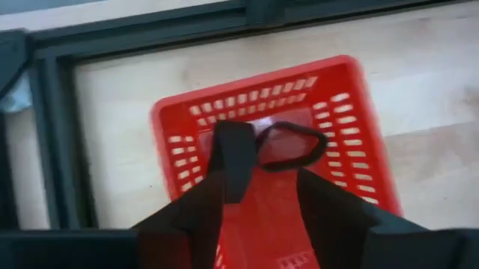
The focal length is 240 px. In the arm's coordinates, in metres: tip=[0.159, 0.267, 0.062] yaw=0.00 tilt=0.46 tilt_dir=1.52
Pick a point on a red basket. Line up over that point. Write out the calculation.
Red basket: at (311, 94)
Going straight down, the gripper lands at: (256, 175)
Gap right in the picture ~ 0.039 m
Gap up in the picture ~ 0.053 m
Picture right, in the arm's axes = (cos(yaw), sin(yaw)) = (cos(0.00), sin(0.00)) = (1.000, 0.000)
Picture up, in the arm's axes = (-sin(yaw), cos(yaw)) = (0.000, 1.000)
Move = gap right * picture right + gap up * picture up = 0.039 * (1.000, 0.000) + 0.053 * (0.000, 1.000) = (0.039, 0.053) m
Target = tip + move = (0.159, 0.267) + (0.039, 0.053) = (0.198, 0.320) m
Distance to move = sqrt(0.039**2 + 0.053**2) = 0.066 m
Already lined up (within 0.02 m)? 0.066 >= 0.02, so no
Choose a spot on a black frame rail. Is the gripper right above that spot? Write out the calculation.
Black frame rail: at (47, 51)
Going straight down, the gripper lands at: (256, 175)
Gap right in the picture ~ -0.136 m
Gap up in the picture ~ 0.081 m
Picture right, in the arm's axes = (cos(yaw), sin(yaw)) = (cos(0.00), sin(0.00)) = (1.000, 0.000)
Picture up, in the arm's axes = (-sin(yaw), cos(yaw)) = (0.000, 1.000)
Move = gap right * picture right + gap up * picture up = -0.136 * (1.000, 0.000) + 0.081 * (0.000, 1.000) = (-0.136, 0.081) m
Target = tip + move = (0.159, 0.267) + (-0.136, 0.081) = (0.023, 0.348) m
Distance to move = sqrt((-0.136)**2 + 0.081**2) = 0.158 m
Lined up (within 0.02 m)? 0.158 >= 0.02, so no
